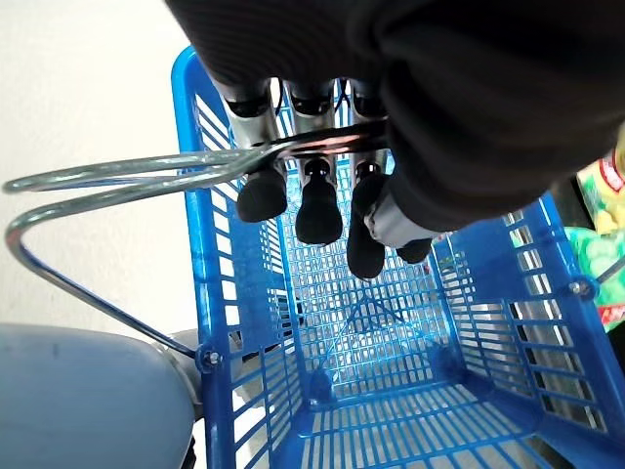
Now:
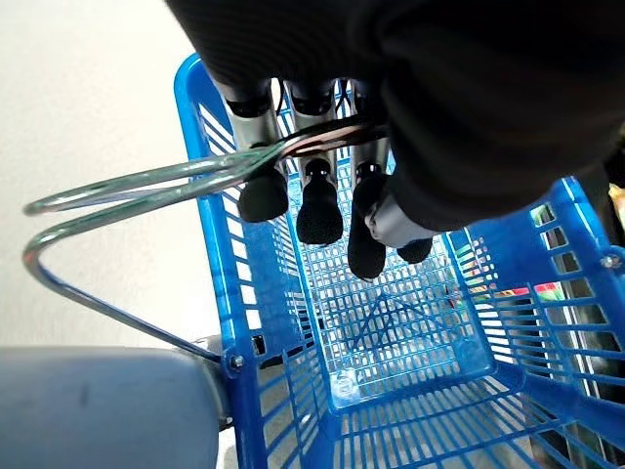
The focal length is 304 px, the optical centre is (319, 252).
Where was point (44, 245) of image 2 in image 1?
moved
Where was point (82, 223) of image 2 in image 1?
moved
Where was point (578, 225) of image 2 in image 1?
moved
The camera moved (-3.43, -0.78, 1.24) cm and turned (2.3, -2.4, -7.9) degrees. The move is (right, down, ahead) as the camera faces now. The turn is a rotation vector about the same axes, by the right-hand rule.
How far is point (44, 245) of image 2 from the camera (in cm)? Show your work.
Same point in image 1: it moved, so can't triangulate
Depth by eye ≈ 11.0 cm
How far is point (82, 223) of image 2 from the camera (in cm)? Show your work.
Same point in image 1: it moved, so can't triangulate
Depth by eye ≈ 10.5 cm
